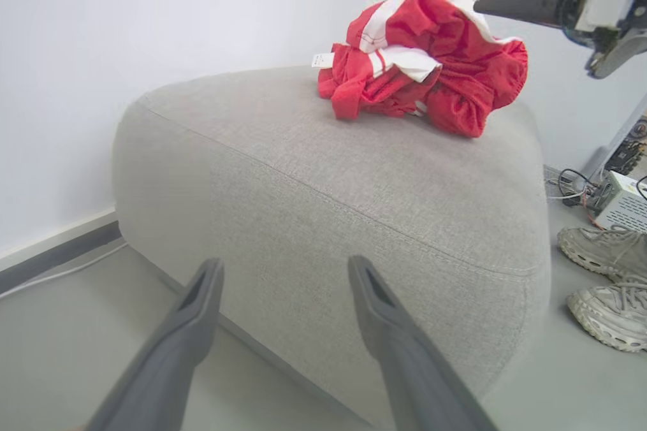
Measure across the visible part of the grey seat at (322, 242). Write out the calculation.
True size ≈ 50.5 cm
Edges: (115, 207), (550, 281)
Size in pixels = √((550 - 115)² + (281 - 207)²) = 441 px
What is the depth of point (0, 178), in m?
0.43
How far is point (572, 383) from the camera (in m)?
0.53
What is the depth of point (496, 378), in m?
0.26
